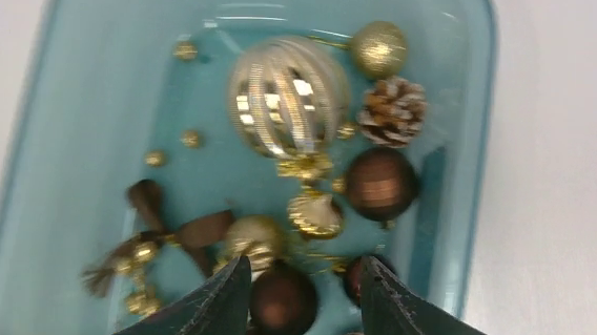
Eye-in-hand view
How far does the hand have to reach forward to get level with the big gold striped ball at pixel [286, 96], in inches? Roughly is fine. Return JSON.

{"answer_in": 5}

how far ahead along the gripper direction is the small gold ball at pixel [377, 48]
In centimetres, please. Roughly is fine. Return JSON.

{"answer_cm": 18}

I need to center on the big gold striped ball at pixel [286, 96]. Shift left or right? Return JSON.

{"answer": "left"}

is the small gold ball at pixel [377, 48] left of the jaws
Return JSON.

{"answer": false}

